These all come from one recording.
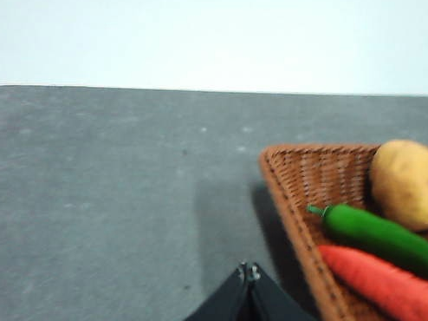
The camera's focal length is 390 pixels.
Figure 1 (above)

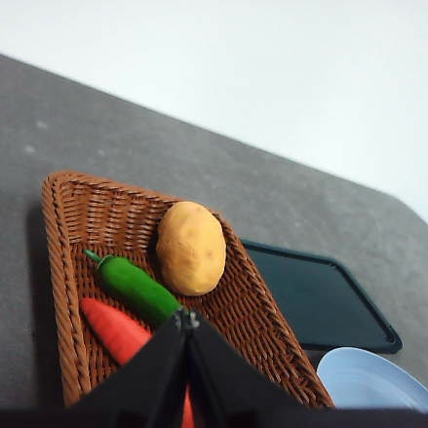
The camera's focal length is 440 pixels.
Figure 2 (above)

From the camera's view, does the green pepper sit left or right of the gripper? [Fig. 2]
left

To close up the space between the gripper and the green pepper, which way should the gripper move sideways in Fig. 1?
right

